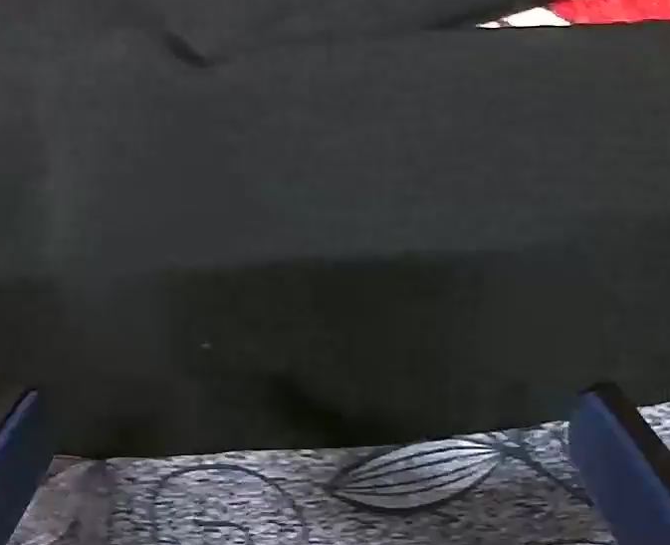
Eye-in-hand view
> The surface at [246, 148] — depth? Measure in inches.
8 inches, roughly.
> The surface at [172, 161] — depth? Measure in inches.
8 inches, roughly.
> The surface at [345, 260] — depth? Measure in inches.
8 inches, roughly.
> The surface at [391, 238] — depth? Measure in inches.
8 inches, roughly.
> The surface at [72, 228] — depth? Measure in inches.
8 inches, roughly.
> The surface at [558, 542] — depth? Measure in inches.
7 inches, roughly.
